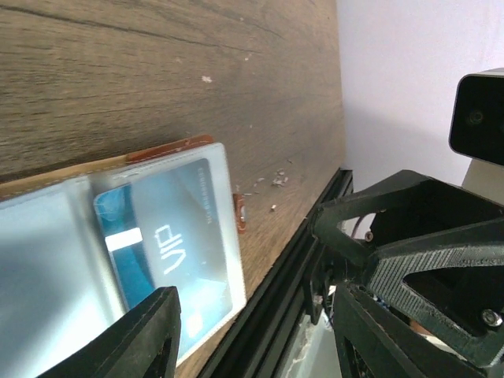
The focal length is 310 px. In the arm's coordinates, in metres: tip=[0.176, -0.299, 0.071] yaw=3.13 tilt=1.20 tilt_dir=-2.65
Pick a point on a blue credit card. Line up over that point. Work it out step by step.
Blue credit card: pixel (158, 220)
Where the gripper would land: (132, 286)
Offset right in the image ≈ 0.012 m
Offset up in the image ≈ 0.024 m
Image right, in the arm's axes = (cos(yaw), sin(yaw)) = (cos(3.13), sin(3.13)) = (-1.000, 0.012)
Image up, in the arm's axes = (-sin(yaw), cos(yaw)) = (-0.012, -1.000)
Move = offset right · image right + offset up · image up = 0.012 · (-1.000, 0.012) + 0.024 · (-0.012, -1.000) = (-0.012, -0.024) m
Goal = tip + move = (0.176, -0.299) + (-0.012, -0.024) = (0.164, -0.323) m
Distance to move = √((-0.012)² + (-0.024)²) = 0.027 m
Lined up already (within 0.02 m)? 0.027 ≥ 0.02, so no
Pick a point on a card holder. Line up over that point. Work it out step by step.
Card holder: pixel (93, 271)
Where the gripper would land: (132, 286)
Offset right in the image ≈ -0.016 m
Offset up in the image ≈ 0.009 m
Image right, in the arm's axes = (cos(yaw), sin(yaw)) = (cos(3.13), sin(3.13)) = (-1.000, 0.012)
Image up, in the arm's axes = (-sin(yaw), cos(yaw)) = (-0.012, -1.000)
Move = offset right · image right + offset up · image up = -0.016 · (-1.000, 0.012) + 0.009 · (-0.012, -1.000) = (0.016, -0.009) m
Goal = tip + move = (0.176, -0.299) + (0.016, -0.009) = (0.192, -0.308) m
Distance to move = √(0.016² + (-0.009)²) = 0.018 m
Lined up already (within 0.02 m)? 0.018 < 0.02, so yes
